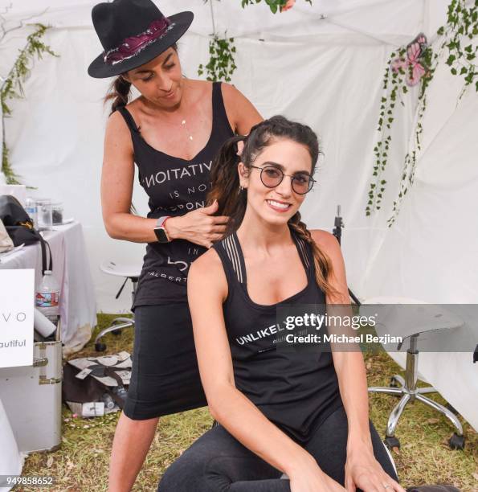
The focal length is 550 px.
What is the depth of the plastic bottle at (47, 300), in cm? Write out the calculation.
Edge pixels: (51, 270), (48, 319)
Actual span ≈ 22.4 cm
Span in pixels = sqrt((51 - 48)^2 + (319 - 270)^2) = 49 px
Depth = focal length * actual span / span in pixels = 550 * 22.4 / 49 = 251.4 cm
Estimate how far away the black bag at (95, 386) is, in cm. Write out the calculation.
Edge pixels: (62, 381), (127, 389)
Actual span ≈ 32.5 cm
Span in pixels = sqrt((127 - 62)^2 + (389 - 381)^2) = 65 px
Depth = focal length * actual span / span in pixels = 550 * 32.5 / 65 = 275.0 cm
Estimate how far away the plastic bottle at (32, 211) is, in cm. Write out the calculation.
Edge pixels: (33, 198), (36, 229)
Actual span ≈ 17.9 cm
Span in pixels = sqrt((36 - 33)^2 + (229 - 198)^2) = 31 px
Depth = focal length * actual span / span in pixels = 550 * 17.9 / 31 = 317.6 cm
